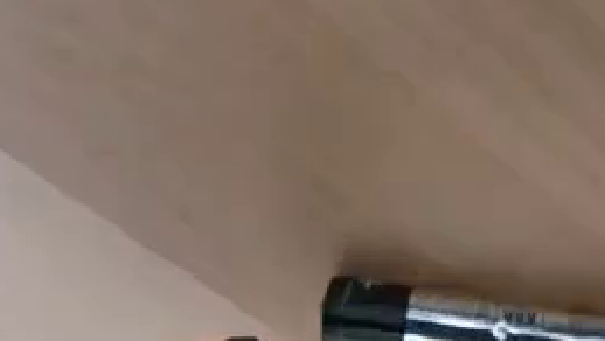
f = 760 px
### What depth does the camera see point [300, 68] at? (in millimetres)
Maybe 99 mm.

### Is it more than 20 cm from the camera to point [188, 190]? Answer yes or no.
no

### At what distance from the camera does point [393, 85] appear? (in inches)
Roughly 3.8 in.

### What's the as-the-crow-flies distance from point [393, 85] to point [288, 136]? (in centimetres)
They're about 1.7 cm apart.

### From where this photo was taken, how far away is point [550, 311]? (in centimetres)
Its depth is about 10.7 cm.

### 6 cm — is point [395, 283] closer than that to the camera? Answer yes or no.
no

